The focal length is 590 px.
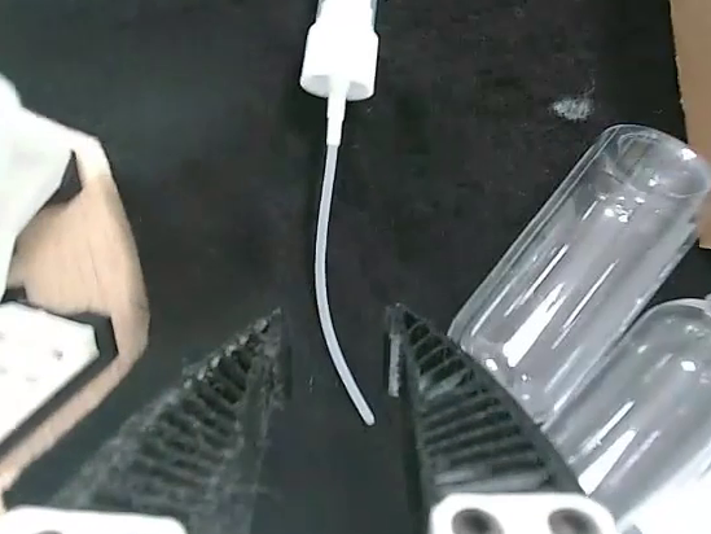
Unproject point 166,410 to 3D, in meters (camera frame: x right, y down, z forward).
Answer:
(-0.033, 0.025, 0.101)

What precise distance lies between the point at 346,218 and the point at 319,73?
0.05 m

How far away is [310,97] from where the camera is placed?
0.19 meters

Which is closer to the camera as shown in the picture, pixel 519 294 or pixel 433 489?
pixel 433 489

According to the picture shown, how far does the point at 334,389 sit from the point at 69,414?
8.7cm

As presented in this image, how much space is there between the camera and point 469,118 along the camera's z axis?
0.20 meters

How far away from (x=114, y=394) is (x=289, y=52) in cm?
12.6

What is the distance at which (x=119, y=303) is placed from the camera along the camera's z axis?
0.19m

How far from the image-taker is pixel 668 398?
18.6 centimetres

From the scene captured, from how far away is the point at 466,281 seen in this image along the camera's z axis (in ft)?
0.67

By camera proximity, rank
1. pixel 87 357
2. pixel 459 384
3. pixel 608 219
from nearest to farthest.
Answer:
pixel 459 384 → pixel 87 357 → pixel 608 219

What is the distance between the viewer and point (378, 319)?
20.1 cm

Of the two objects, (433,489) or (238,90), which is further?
(238,90)

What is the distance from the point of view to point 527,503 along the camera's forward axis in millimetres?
81

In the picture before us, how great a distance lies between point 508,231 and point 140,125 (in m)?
0.13

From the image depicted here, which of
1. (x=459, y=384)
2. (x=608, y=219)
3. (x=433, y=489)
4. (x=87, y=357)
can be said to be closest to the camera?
(x=433, y=489)

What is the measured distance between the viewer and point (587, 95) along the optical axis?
206 millimetres

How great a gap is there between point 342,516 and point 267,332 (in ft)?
0.34

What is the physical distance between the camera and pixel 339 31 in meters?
0.18

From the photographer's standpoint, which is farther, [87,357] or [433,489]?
[87,357]

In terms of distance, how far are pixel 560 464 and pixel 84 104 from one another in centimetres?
17.2

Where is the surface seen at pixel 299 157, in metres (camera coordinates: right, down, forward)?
(-0.019, -0.037, 0.195)

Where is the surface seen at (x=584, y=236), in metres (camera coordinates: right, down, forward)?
(0.080, -0.011, 0.208)
